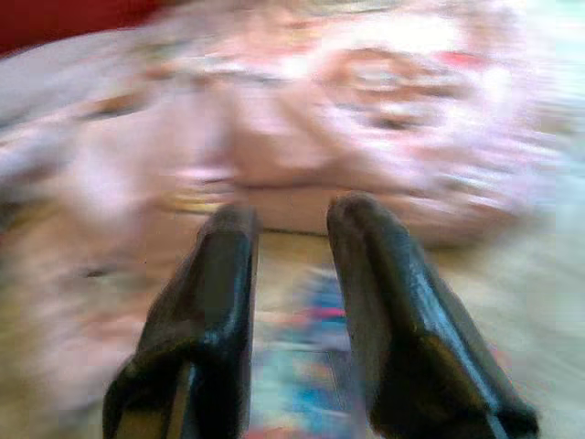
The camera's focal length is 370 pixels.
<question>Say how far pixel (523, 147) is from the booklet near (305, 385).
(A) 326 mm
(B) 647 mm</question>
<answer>A</answer>
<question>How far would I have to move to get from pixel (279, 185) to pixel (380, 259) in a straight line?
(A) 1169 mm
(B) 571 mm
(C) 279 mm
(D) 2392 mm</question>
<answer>C</answer>
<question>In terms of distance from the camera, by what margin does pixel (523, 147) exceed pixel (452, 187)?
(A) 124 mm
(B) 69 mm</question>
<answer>B</answer>
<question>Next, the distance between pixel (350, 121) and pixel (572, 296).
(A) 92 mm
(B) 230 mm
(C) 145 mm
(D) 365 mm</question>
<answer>B</answer>
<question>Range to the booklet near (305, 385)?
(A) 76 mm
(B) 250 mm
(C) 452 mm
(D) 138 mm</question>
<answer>B</answer>
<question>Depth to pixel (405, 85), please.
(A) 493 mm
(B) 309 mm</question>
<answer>A</answer>
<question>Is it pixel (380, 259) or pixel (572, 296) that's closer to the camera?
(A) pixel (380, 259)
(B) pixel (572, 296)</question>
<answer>A</answer>
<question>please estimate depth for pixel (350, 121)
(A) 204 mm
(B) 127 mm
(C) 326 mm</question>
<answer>C</answer>
